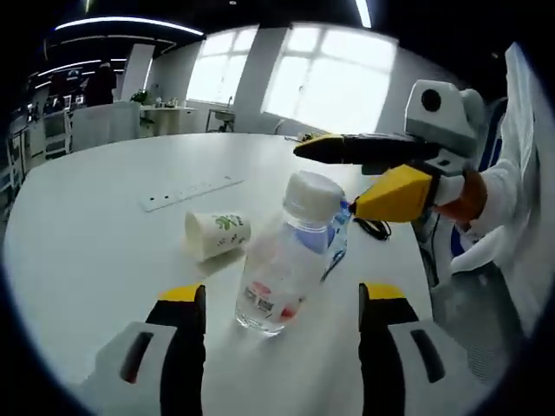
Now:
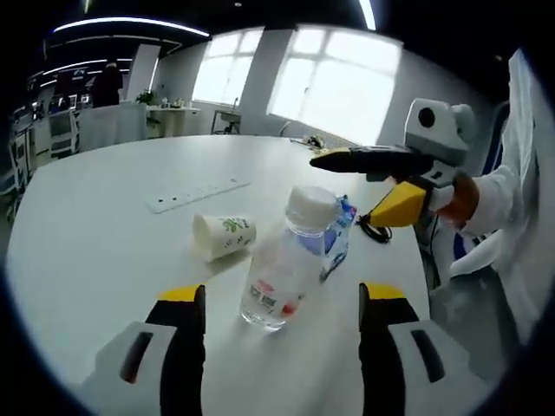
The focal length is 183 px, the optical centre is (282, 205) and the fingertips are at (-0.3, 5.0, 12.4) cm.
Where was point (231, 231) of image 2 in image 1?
[224, 229]
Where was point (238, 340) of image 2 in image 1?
[234, 344]
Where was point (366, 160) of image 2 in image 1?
[361, 147]
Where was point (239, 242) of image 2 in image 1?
[233, 240]
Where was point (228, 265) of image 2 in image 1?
[222, 265]
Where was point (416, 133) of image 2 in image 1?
[418, 119]
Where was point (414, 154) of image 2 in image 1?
[417, 142]
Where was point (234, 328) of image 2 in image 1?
[230, 332]
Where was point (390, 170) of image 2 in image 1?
[389, 161]
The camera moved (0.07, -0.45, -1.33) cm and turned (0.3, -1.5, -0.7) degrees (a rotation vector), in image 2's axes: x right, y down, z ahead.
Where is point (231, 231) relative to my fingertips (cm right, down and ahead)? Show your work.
Same point in image 1: (224, 229)
Lens distortion: small
Without the rotation = (224, 229) rotated by (-0.3, 1.5, 0.7) degrees = (229, 229)
Shift in x = 229 − 231 = -2 px, too small to triangulate
Depth ≈ 24.6 cm
Right of the camera ≈ -7.2 cm
Down from the camera ≈ 3.7 cm
From the fingertips = (right, down, depth) − fingertips = (-7.2, 3.7, 24.6) − (-0.3, 5.0, 12.4) = (-6.9, -1.3, 12.2) cm
If I closed now, would that point be between the fingertips? no
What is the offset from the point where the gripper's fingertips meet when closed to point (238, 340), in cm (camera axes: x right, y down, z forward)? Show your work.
Same point in image 1: (234, 344)
Lens distortion: too large to triangulate
Depth ≈ 16.1 cm
Right of the camera ≈ -5.0 cm
Down from the camera ≈ 15.2 cm
From the fingertips = (right, down, depth) − fingertips = (-5.0, 15.2, 16.1) − (-0.3, 5.0, 12.4) = (-4.7, 10.2, 3.7) cm
If I closed now, would that point be between the fingertips? no
